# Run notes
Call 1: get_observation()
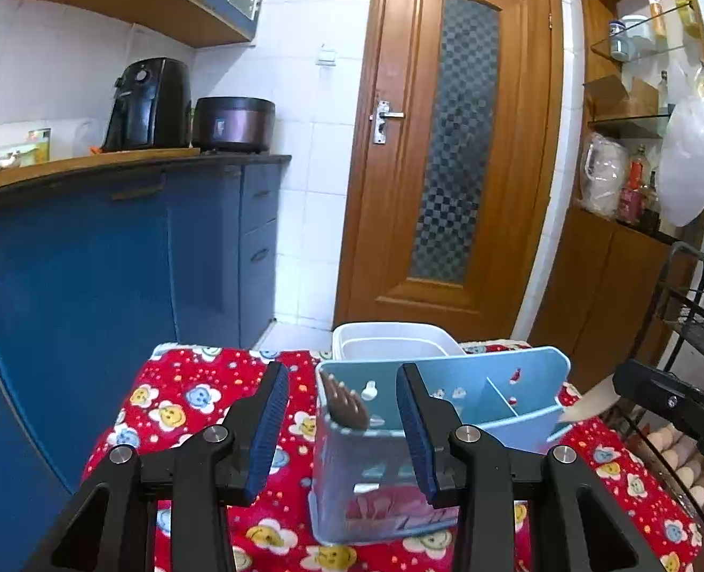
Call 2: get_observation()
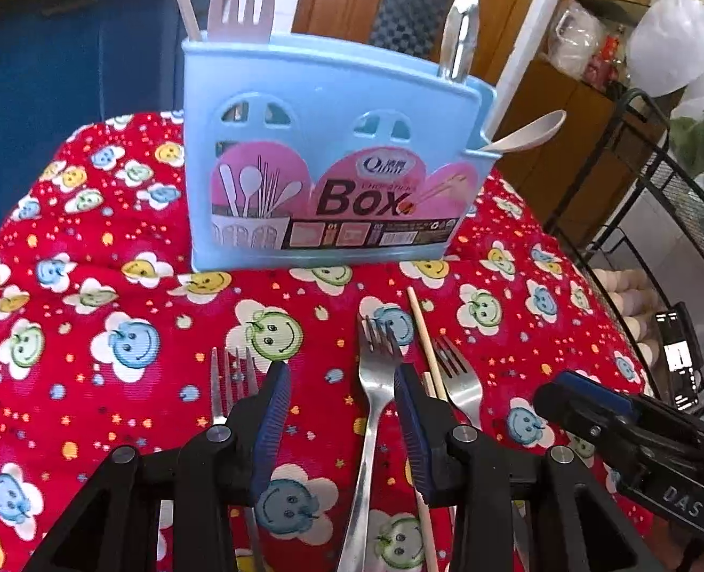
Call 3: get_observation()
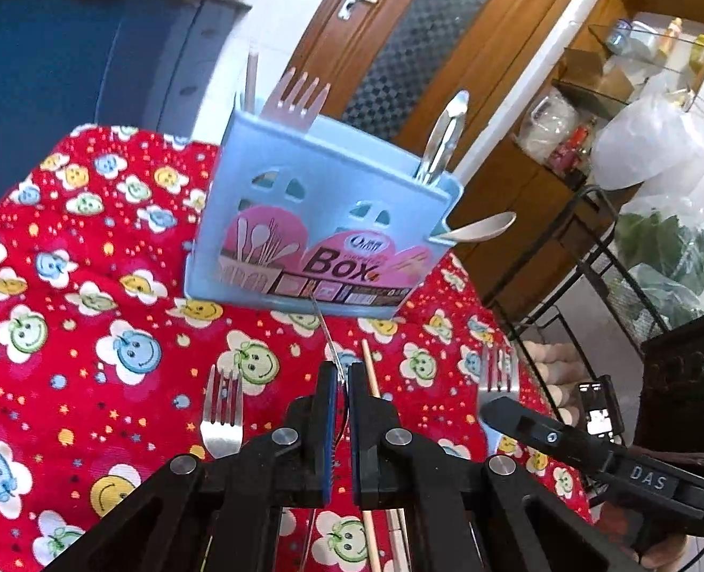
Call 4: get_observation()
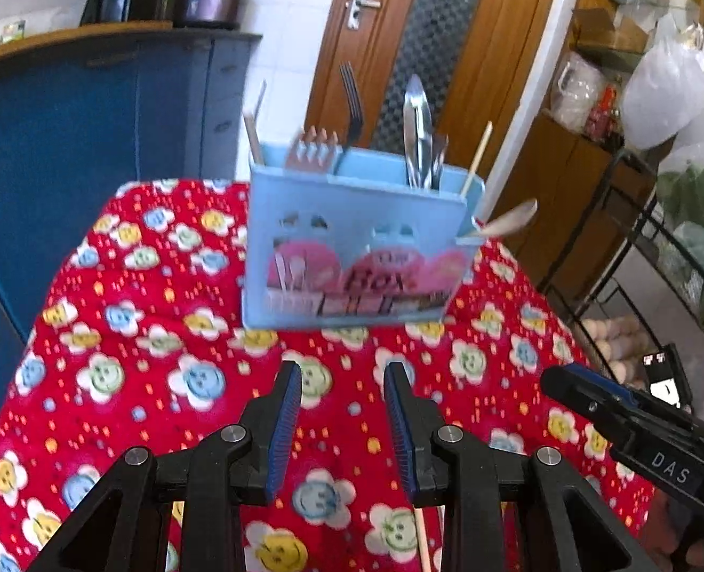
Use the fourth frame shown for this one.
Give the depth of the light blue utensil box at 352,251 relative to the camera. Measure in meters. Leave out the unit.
0.220

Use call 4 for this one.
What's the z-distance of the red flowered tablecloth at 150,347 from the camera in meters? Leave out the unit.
0.211

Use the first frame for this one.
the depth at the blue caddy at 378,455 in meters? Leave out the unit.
0.149

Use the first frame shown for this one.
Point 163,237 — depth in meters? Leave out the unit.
0.616

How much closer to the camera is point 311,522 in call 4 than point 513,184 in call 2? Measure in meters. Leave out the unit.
0.869

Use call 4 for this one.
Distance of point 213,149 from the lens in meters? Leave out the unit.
1.092

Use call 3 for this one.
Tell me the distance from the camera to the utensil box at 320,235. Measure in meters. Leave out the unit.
0.199

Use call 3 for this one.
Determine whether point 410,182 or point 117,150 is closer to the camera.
point 410,182

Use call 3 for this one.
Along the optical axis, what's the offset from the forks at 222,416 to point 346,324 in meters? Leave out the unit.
0.092

